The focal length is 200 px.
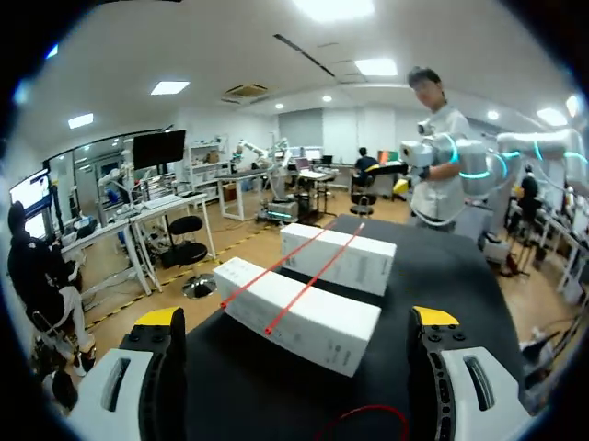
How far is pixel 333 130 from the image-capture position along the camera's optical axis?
5.045 m

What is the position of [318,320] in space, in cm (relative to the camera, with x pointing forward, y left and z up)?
(22.0, -2.5, -11.4)

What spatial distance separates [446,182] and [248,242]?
2.236m

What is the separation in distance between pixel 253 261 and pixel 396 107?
4954 mm

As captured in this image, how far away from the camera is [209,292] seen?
4.912 ft

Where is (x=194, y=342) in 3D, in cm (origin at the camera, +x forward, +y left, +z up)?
(27.9, 19.4, -21.5)

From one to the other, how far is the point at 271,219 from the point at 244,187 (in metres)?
3.024

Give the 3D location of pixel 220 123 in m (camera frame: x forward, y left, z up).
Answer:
(4.386, 2.100, 2.787)

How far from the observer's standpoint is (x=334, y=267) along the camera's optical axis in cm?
44.2

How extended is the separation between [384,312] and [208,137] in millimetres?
5245

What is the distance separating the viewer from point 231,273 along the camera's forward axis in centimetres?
31.3

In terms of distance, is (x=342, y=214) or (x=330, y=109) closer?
(x=342, y=214)

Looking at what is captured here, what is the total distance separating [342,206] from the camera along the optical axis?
3838 mm

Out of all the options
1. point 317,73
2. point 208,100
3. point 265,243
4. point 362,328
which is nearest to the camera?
point 362,328

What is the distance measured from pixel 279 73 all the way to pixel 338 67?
103.5cm

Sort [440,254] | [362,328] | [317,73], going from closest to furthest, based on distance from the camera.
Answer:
[362,328] → [440,254] → [317,73]

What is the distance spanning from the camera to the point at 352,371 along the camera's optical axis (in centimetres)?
21.9

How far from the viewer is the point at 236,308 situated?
0.322m

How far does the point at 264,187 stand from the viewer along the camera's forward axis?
5221 mm

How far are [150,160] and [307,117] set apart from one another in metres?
4.969

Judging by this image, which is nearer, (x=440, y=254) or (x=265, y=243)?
(x=440, y=254)

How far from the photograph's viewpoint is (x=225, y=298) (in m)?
0.334

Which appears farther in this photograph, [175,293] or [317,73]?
[317,73]
